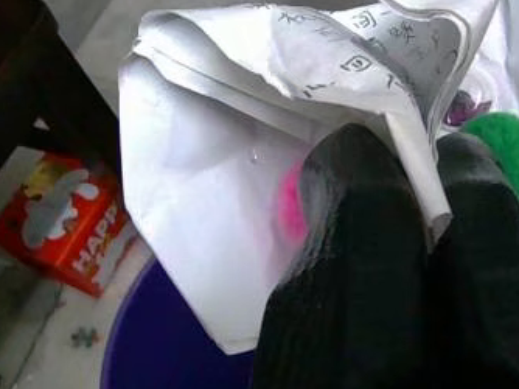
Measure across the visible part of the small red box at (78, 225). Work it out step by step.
Physical size ≈ 14.5 cm
Edge pixels: (20, 187), (123, 255)
Apparent size = √((123 − 20)² + (255 − 187)²) = 123 px
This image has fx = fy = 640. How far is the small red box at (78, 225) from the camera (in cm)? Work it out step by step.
Distance from the camera = focal length × physical size ÷ apparent size = 640 × 14.5 ÷ 123 = 75.4 cm
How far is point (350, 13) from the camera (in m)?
0.119
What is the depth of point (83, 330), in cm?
77.6
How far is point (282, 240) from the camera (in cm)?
12.0
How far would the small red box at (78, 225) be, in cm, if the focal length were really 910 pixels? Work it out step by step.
Distance from the camera = focal length × physical size ÷ apparent size = 910 × 14.5 ÷ 123 = 107.3 cm
